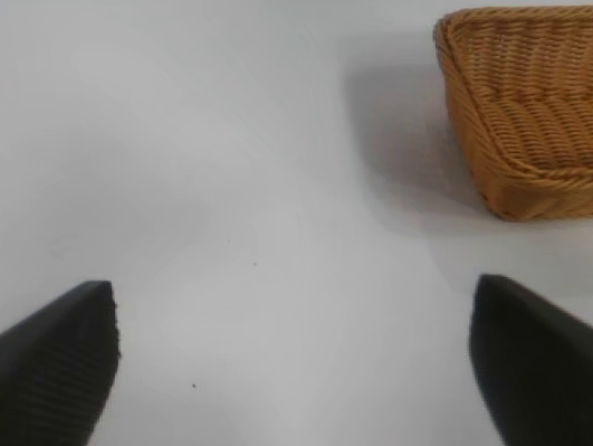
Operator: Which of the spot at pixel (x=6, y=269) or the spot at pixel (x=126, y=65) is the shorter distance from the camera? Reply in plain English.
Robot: Of the spot at pixel (x=6, y=269) and the spot at pixel (x=126, y=65), the lower depth value goes to the spot at pixel (x=6, y=269).
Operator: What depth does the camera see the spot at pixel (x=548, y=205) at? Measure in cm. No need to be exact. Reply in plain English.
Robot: Along the camera's viewing axis, the spot at pixel (x=548, y=205) is 42 centimeters out.
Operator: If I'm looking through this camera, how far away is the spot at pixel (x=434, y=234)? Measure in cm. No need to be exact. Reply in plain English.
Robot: The distance from the camera to the spot at pixel (x=434, y=234) is 45 centimeters.
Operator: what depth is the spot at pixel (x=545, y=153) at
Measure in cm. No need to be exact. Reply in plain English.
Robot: From the viewpoint of this photo, the spot at pixel (x=545, y=153) is 49 centimeters away.
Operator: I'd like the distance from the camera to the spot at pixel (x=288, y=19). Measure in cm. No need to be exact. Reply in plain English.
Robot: The range from the camera to the spot at pixel (x=288, y=19) is 64 centimeters.
